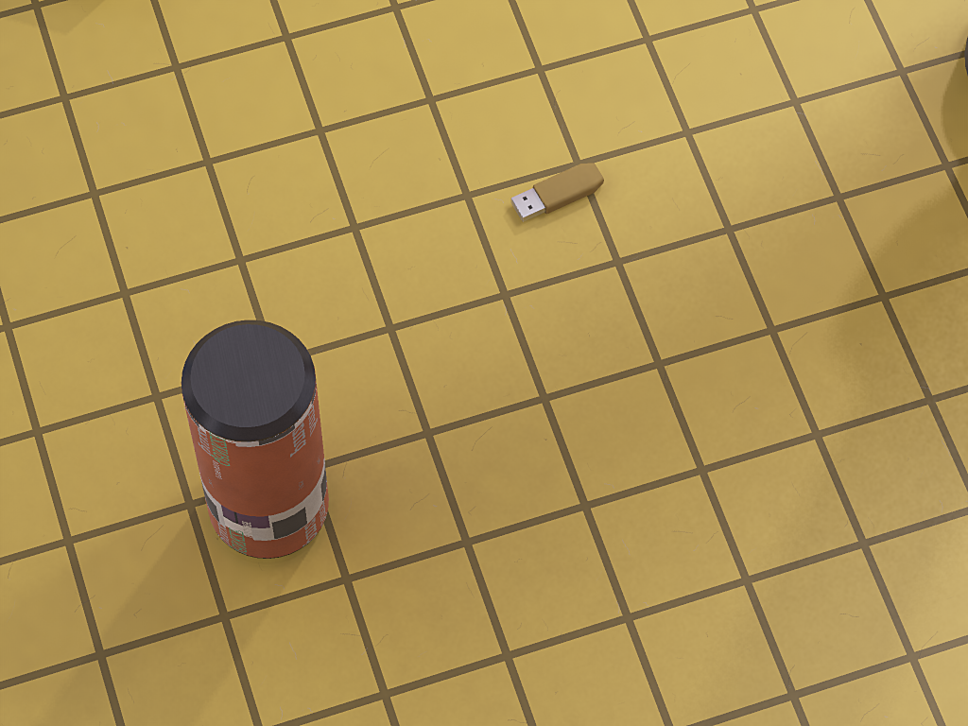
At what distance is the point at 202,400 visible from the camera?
3.251ft

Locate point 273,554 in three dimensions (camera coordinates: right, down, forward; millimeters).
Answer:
(-91, 83, 1097)

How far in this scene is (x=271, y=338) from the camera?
1003 mm

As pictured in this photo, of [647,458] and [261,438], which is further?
[647,458]

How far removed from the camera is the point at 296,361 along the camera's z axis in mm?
999

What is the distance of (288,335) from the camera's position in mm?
1006

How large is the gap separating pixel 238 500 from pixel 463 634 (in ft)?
0.39

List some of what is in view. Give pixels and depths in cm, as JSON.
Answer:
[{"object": "can", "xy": [257, 437], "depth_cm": 98.8}]

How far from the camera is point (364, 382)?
3.751 feet

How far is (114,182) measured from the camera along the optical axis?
1187 mm

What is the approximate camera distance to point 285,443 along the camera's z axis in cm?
100.1

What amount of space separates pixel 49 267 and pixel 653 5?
319 mm

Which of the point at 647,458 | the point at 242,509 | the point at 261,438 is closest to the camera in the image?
the point at 261,438

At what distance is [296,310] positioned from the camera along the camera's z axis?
1159 mm

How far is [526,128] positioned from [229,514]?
257mm

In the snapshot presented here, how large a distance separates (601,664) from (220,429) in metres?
0.21

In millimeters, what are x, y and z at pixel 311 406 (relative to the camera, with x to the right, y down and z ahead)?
(-68, 17, 1001)
